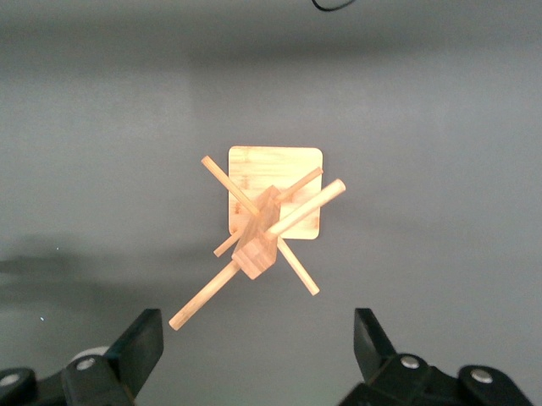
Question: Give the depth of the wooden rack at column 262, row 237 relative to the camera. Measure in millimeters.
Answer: Roughly 266 millimeters

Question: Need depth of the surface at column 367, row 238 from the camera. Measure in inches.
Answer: Roughly 23.6 inches

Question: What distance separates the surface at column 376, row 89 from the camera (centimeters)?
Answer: Roughly 55.9 centimeters

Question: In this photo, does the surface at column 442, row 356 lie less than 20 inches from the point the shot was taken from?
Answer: Nope

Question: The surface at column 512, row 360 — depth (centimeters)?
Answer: Roughly 62.6 centimeters

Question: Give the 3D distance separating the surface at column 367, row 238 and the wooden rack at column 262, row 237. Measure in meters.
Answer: Roughly 0.382 meters

